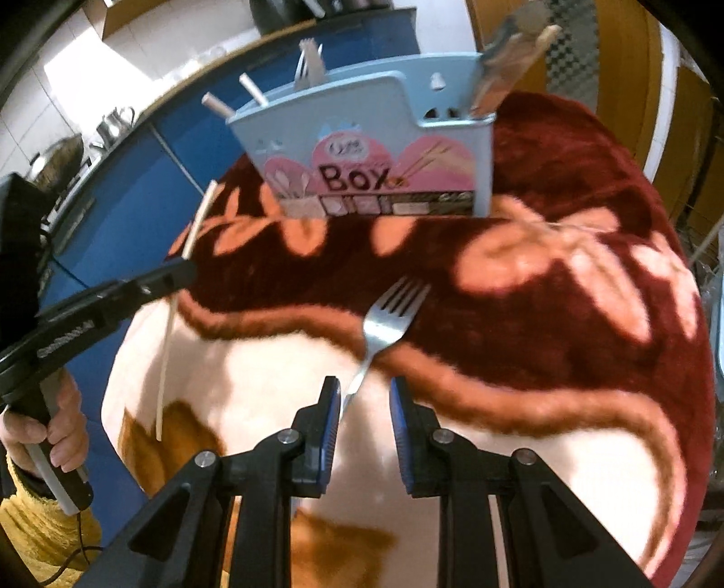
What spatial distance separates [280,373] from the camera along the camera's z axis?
0.17 m

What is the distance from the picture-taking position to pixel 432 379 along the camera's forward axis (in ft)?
0.45

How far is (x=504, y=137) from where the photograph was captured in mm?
218

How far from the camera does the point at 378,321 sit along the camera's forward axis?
0.15 m

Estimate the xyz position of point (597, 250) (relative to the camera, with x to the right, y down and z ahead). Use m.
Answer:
(0.160, -0.044, 0.135)

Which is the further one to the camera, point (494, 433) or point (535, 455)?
point (494, 433)

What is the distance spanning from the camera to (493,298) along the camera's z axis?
148 mm

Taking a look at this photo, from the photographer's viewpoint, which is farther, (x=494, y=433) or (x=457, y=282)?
(x=457, y=282)

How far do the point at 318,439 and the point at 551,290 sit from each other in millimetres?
149

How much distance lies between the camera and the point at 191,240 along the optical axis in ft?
0.50

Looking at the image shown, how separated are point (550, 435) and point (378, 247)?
16.0 cm

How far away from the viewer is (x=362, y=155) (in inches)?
6.39

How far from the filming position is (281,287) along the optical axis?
7.89 inches

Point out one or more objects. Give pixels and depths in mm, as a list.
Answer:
- metal fork [388, 316]: 153 mm

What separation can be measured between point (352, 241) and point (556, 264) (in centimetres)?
14.5

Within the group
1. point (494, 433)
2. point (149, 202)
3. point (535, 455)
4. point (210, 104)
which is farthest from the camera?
point (149, 202)

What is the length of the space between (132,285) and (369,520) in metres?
0.17

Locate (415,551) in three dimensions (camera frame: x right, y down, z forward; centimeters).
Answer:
(2.5, 11.5, 9.7)
